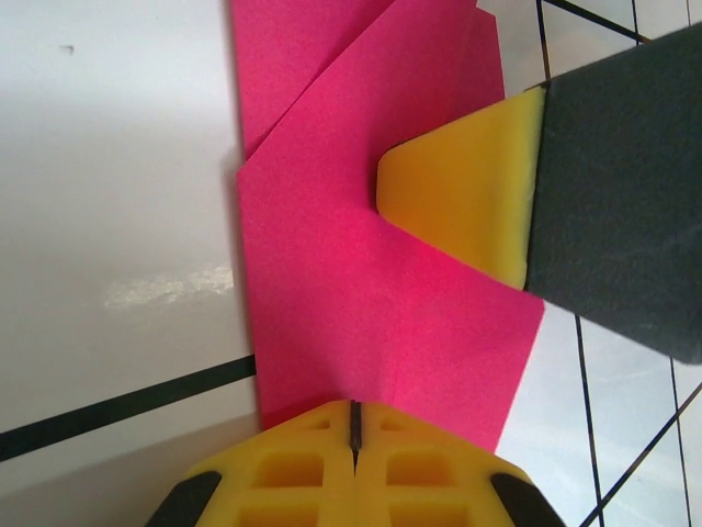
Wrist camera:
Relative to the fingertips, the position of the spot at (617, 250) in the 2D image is higher.
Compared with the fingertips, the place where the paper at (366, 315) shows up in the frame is higher.
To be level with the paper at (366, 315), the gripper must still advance 1.7 cm.
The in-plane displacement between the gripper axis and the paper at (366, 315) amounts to 0.3 cm to the right and 1.7 cm up.
